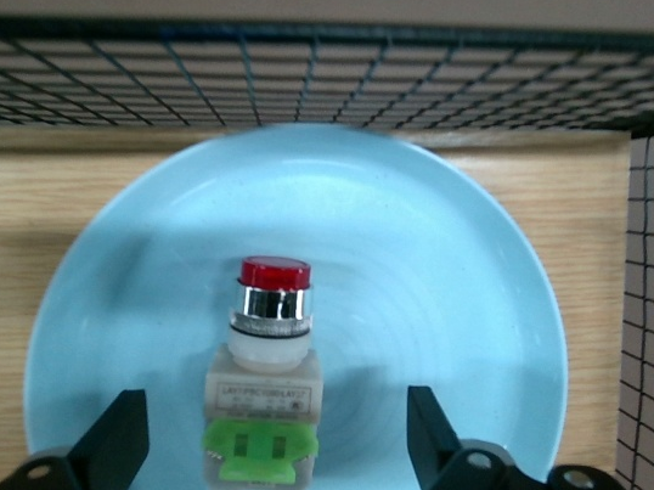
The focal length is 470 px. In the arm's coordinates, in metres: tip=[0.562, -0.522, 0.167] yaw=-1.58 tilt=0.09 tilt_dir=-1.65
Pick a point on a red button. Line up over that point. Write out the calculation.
Red button: pixel (270, 379)
Spot straight below the gripper: (279, 401)
Gap right in the image ~ -0.003 m
Gap up in the image ~ 0.013 m
Image right, in the arm's axes = (cos(yaw), sin(yaw)) = (cos(-1.58), sin(-1.58)) = (-0.009, -1.000)
Image up, in the arm's axes = (-sin(yaw), cos(yaw)) = (1.000, -0.009)
Move = gap right * image right + gap up * image up = -0.003 * (-0.009, -1.000) + 0.013 * (1.000, -0.009) = (0.013, 0.003) m
Target = tip + move = (0.562, -0.522) + (0.013, 0.003) = (0.575, -0.519) m
Length of the move = sqrt(0.013**2 + 0.003**2) = 0.013 m
Lined up before moving (within 0.02 m)? 0.013 < 0.02, so yes
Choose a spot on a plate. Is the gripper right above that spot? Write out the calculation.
Plate: pixel (439, 279)
Spot straight below the gripper: (279, 401)
Gap right in the image ~ 0.063 m
Gap up in the image ~ 0.039 m
Image right, in the arm's axes = (cos(yaw), sin(yaw)) = (cos(-1.58), sin(-1.58)) = (-0.009, -1.000)
Image up, in the arm's axes = (-sin(yaw), cos(yaw)) = (1.000, -0.009)
Move = gap right * image right + gap up * image up = 0.063 * (-0.009, -1.000) + 0.039 * (1.000, -0.009) = (0.038, -0.063) m
Target = tip + move = (0.562, -0.522) + (0.038, -0.063) = (0.600, -0.585) m
Length of the move = sqrt(0.038**2 + (-0.063)**2) = 0.074 m
Lined up (within 0.02 m)? 0.074 >= 0.02, so no
